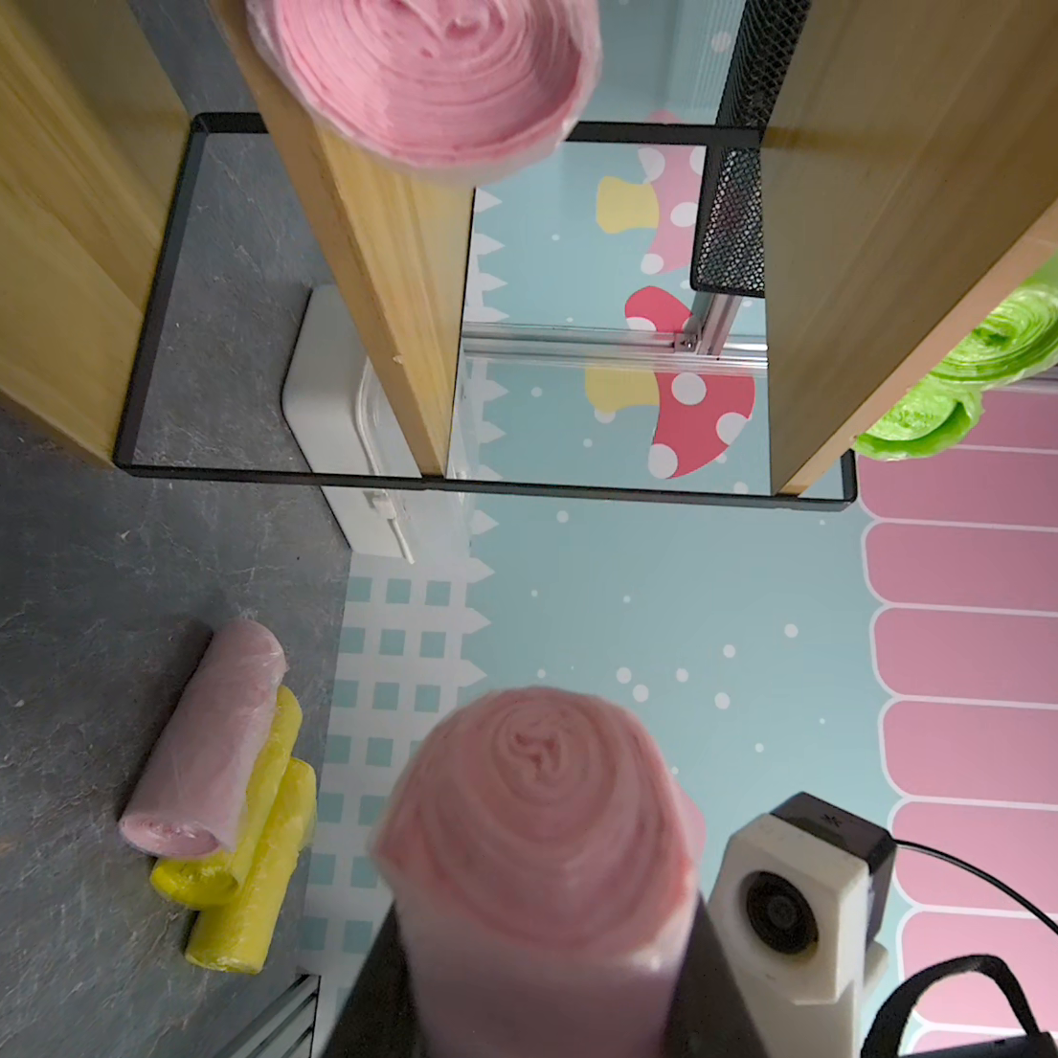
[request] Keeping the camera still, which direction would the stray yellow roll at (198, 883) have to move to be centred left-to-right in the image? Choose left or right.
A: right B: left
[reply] A
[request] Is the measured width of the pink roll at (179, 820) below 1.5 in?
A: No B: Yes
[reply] A
